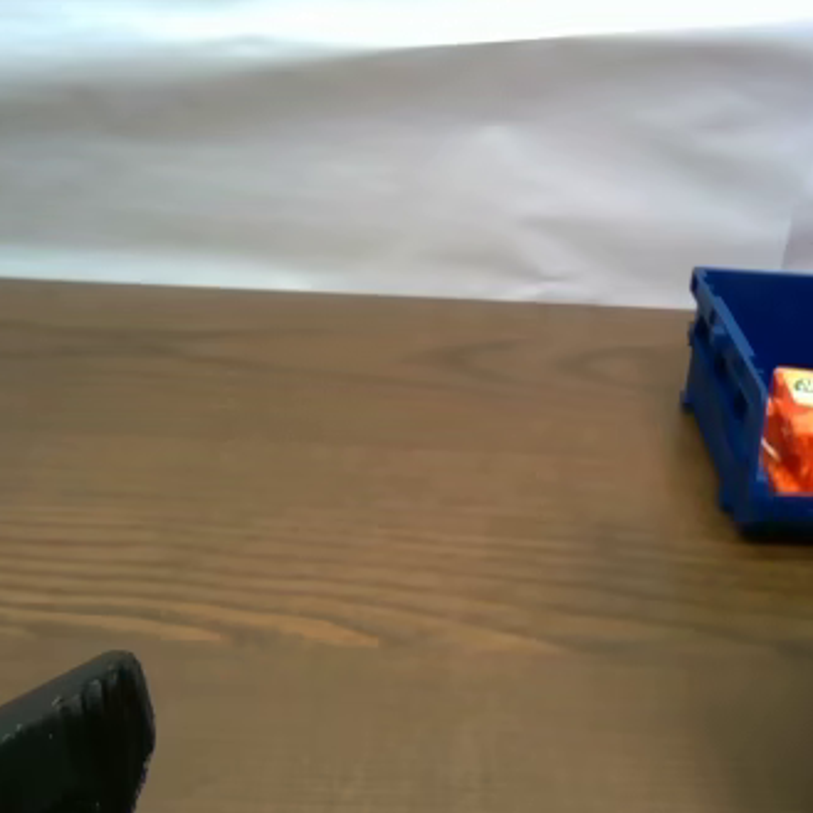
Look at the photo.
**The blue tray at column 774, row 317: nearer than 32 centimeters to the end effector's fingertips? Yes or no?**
no

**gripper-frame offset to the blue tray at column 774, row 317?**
13.1 centimeters to the right, 9.2 centimeters down, 40.3 centimeters forward

